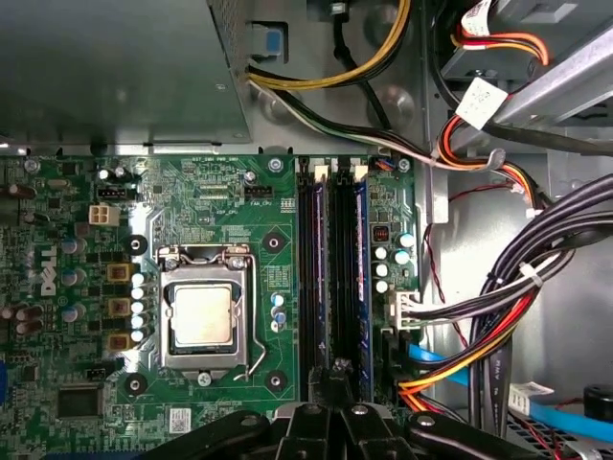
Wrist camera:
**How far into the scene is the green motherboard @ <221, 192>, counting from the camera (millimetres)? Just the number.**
211

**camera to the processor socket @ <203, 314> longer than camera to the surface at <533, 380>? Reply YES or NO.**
NO

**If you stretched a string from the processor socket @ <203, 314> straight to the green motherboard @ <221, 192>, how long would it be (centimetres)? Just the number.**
6.7

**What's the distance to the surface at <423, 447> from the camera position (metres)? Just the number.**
0.095

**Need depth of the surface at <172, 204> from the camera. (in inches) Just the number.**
8.2

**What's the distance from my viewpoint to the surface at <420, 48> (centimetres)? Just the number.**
23.1

